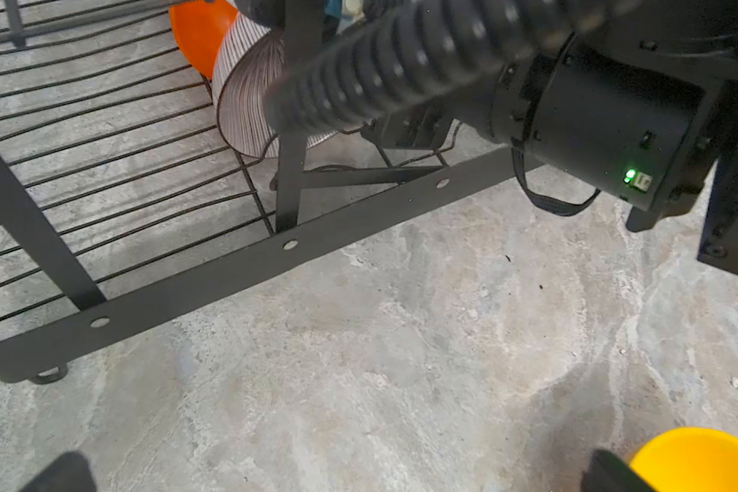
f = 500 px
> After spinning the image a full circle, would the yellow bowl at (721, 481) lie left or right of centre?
right
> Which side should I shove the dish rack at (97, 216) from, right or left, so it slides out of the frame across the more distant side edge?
left
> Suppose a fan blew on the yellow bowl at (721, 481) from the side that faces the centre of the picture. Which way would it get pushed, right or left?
right
